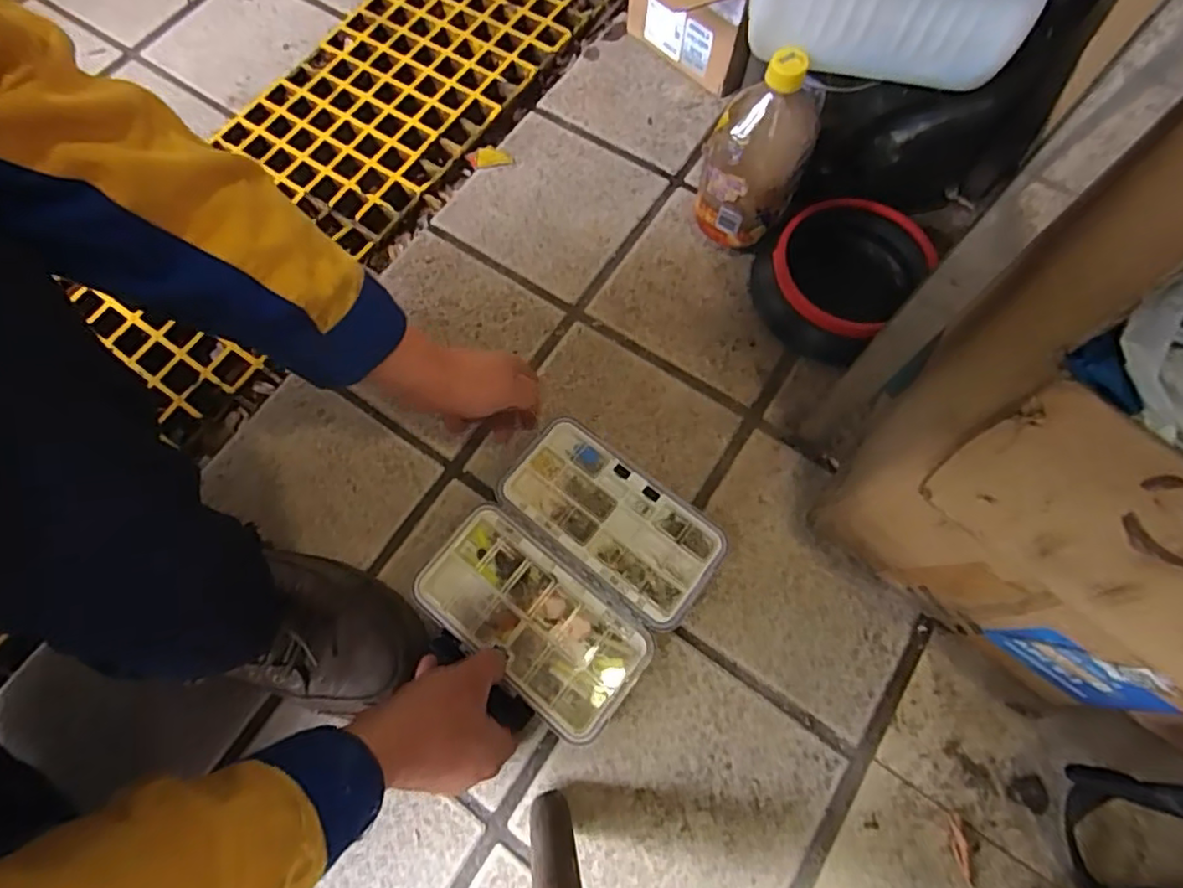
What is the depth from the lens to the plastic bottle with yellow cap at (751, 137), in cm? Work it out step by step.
Edge pixels: (803, 50), (715, 245)
Real size across the view ~ 20.3 cm
Size in pixels = sqrt((803 - 715)**2 + (245 - 50)**2) = 214 px
Focal length ~ 640 px
Distance from the camera = focal length * real size / size in pixels = 640 * 20.3 / 214 = 60.7 cm
